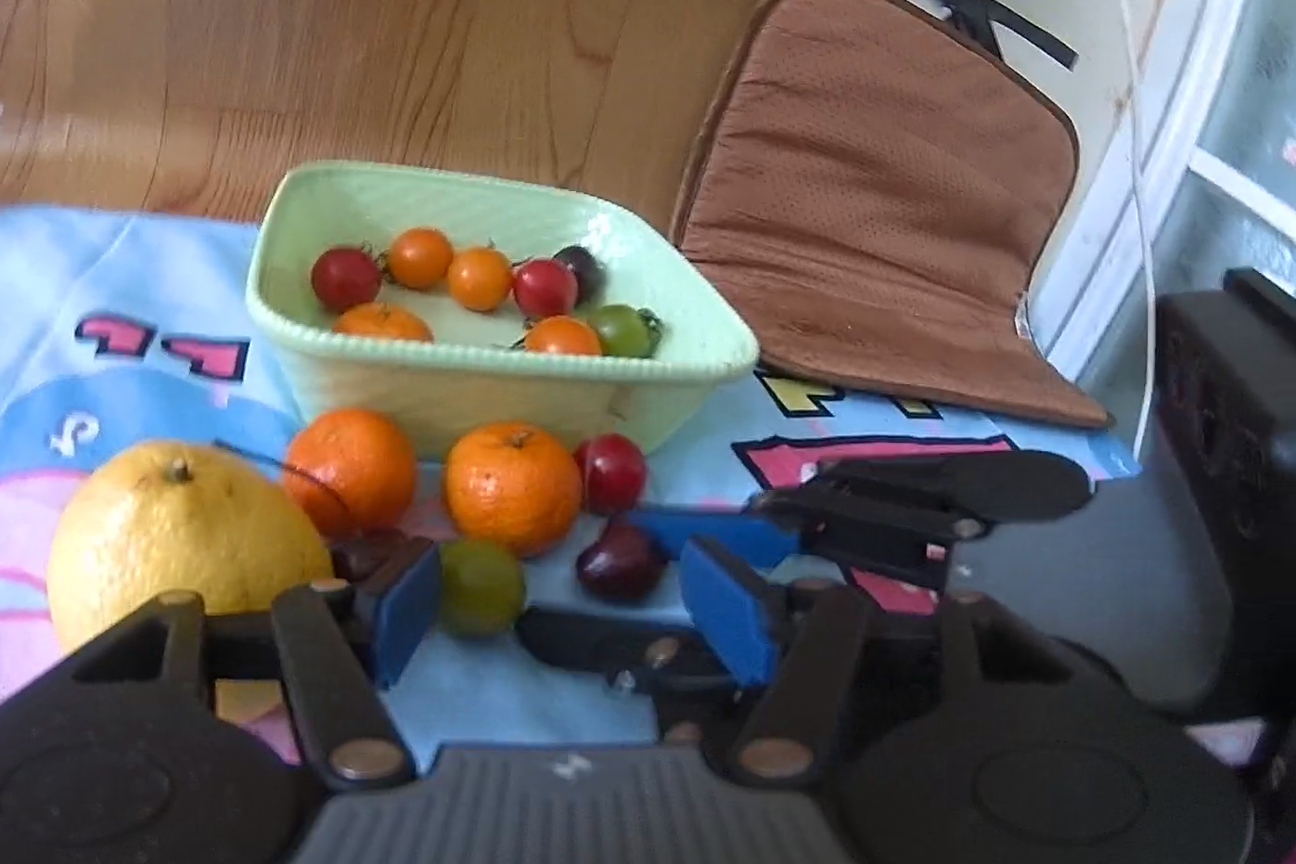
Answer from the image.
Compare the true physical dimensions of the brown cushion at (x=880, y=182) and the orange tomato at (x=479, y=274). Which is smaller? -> the orange tomato
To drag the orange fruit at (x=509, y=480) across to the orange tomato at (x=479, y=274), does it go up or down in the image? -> up
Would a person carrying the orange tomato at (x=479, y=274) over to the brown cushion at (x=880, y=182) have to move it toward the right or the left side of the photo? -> right
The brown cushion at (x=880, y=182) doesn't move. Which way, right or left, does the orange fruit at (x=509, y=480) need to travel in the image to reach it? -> right
